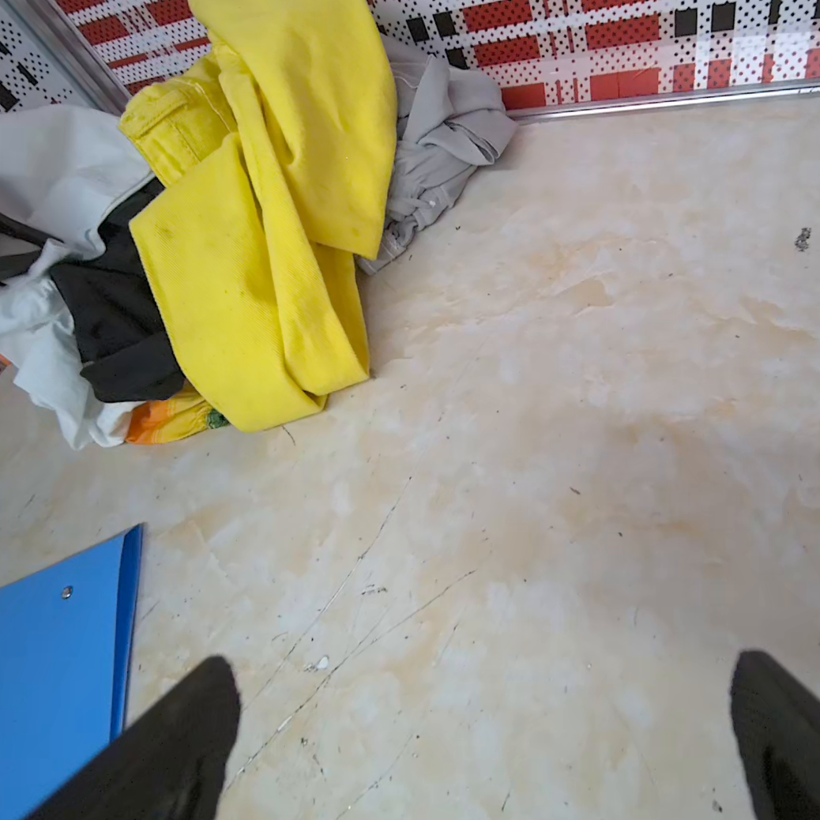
Which sideways direction is away from the cloth at pixel (268, 136) for the gripper, left or right? Answer: right
For the gripper to move toward the cloth at pixel (268, 136), is the correct image-space direction up or down? Answer: up
In this image, should the gripper shift left or right to widen the gap between itself and the black garment at pixel (130, 370)? Answer: right
Tell me whether the black garment at pixel (130, 370) needs to go down or up in the image to reach the cloth at pixel (268, 136). Answer: up
